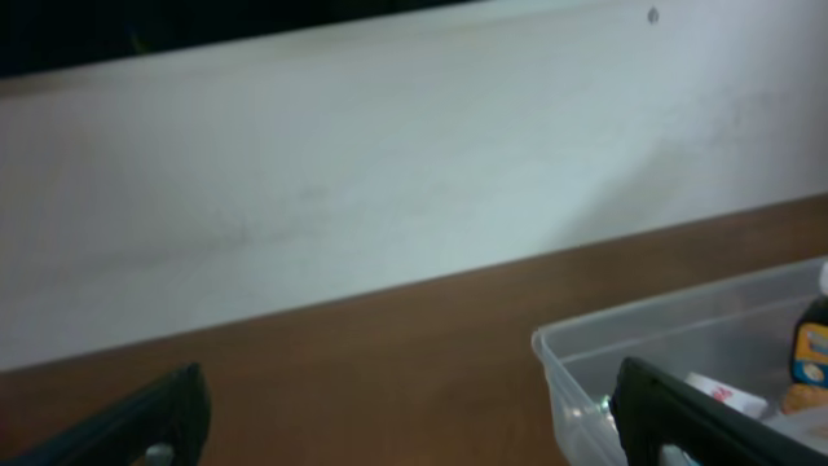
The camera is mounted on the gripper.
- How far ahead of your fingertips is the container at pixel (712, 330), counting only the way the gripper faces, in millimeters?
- Around 216 mm.
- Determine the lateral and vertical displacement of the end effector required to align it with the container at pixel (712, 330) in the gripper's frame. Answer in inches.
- 10.1 in right / 6.3 in down.
